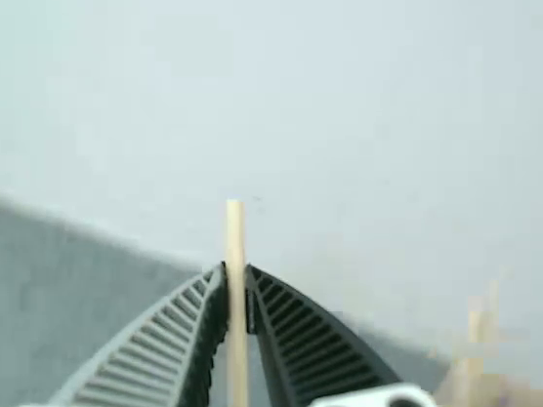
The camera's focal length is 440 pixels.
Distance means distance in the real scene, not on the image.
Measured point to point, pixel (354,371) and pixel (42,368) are 29.8 cm apart.
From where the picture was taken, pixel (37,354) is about 31.9 cm away.
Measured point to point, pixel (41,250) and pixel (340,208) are 27.0 cm apart.
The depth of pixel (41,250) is 39.4 cm.
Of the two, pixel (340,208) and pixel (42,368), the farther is pixel (340,208).
